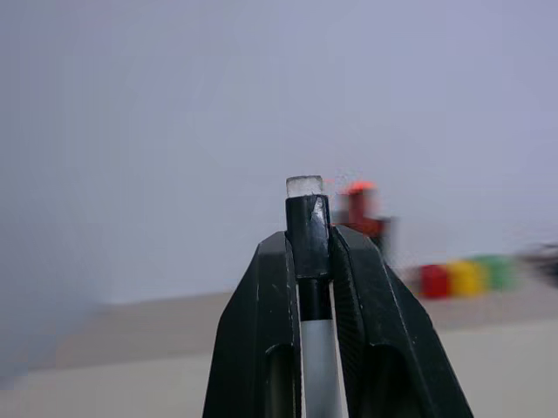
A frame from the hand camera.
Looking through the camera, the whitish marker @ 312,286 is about 9.3 cm away.
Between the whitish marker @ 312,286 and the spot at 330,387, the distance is 2.7 cm.
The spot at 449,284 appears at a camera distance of 51.2 cm.
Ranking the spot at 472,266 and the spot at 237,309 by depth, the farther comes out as the spot at 472,266.
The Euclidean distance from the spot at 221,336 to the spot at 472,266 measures 54.2 cm.
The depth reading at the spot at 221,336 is 6.4 cm.
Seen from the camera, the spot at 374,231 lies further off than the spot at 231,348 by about 43.0 cm.
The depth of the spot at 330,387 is 9.1 cm.
